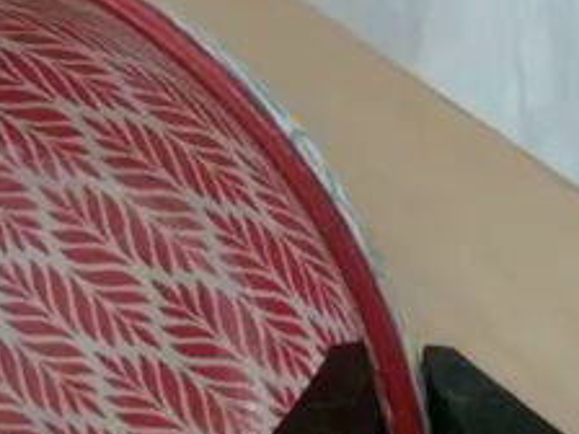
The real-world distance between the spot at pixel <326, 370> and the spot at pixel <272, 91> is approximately 17.7 cm.
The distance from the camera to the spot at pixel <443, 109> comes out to 25.9 cm.
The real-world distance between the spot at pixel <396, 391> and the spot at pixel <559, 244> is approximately 17.8 cm.
